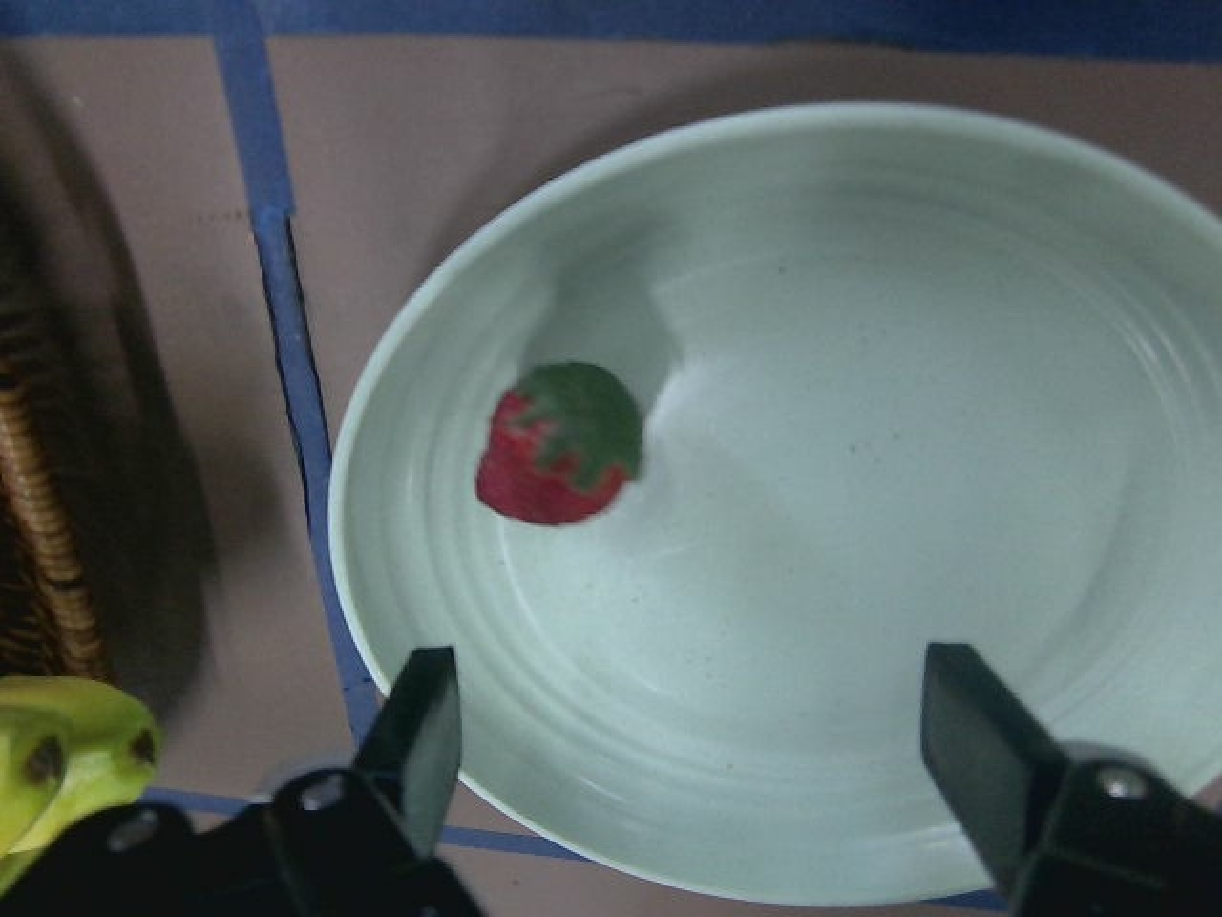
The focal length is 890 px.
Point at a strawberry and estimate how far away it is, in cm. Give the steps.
Position in the image: (562, 449)
Edges: (544, 524), (585, 363)
Size in pixels = sqrt((585 - 544)^2 + (524 - 363)^2) = 166 px
Real size: about 3.3 cm
Depth = focal length * real size / size in pixels = 890 * 3.3 / 166 = 17.7 cm
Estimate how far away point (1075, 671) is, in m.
0.201
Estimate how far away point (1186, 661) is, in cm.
18.8
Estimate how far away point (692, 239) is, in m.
0.155
